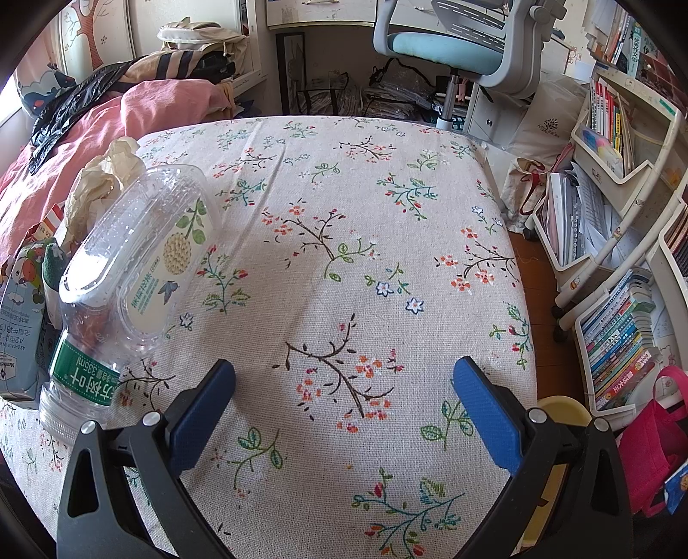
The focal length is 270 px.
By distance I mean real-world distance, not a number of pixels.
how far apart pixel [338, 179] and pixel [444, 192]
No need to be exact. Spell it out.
Eight centimetres.
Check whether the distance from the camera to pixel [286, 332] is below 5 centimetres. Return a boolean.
False
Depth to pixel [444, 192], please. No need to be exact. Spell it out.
Eighteen centimetres.
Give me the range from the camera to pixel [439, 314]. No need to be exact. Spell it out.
Thirteen centimetres.
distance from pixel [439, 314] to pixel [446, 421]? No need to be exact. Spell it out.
Five centimetres.
